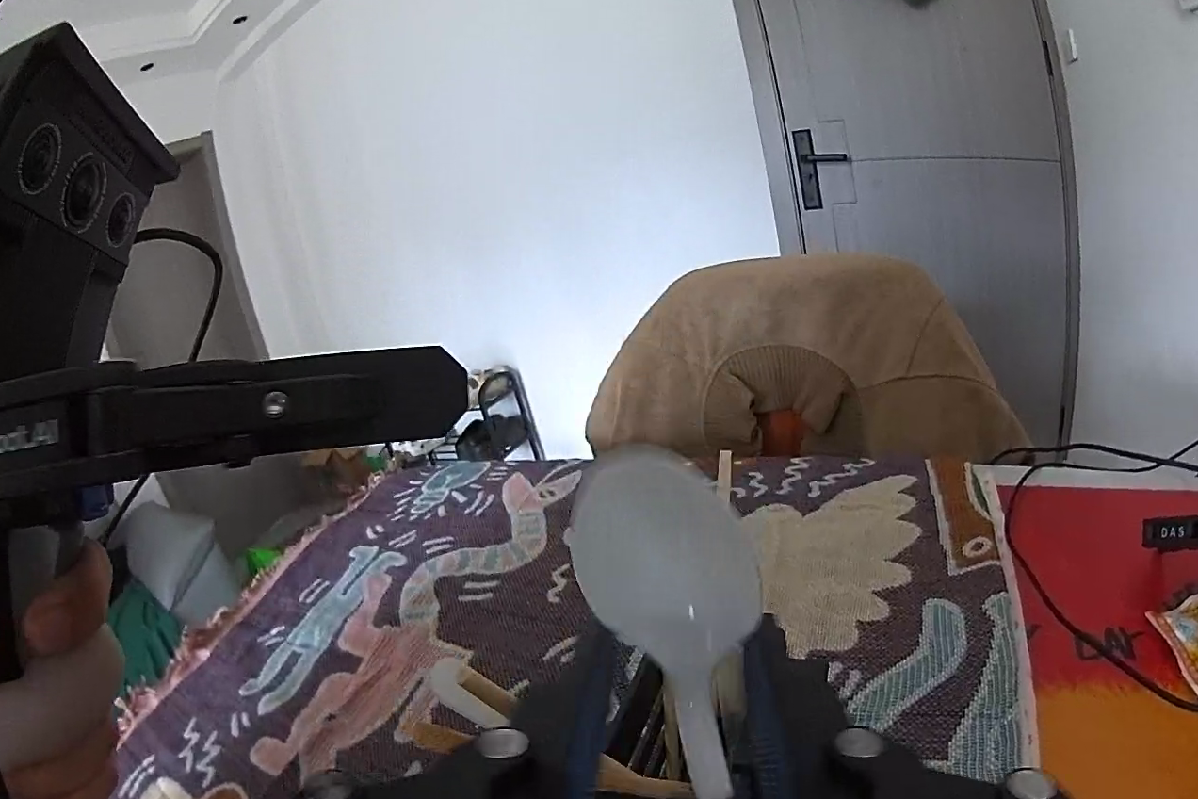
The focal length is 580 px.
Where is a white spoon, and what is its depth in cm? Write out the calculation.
Pixel: (663, 555)
Edges: (637, 646), (760, 578)
Apparent span = sqrt((760 - 637)**2 + (646 - 578)**2) = 141 px
Actual span ~ 2.8 cm
Distance from the camera = focal length * actual span / apparent span = 580 * 2.8 / 141 = 11.5 cm
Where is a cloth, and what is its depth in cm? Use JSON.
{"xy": [856, 342], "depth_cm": 63.0}
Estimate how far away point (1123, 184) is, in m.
0.855
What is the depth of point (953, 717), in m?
0.266
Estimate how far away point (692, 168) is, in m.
1.527
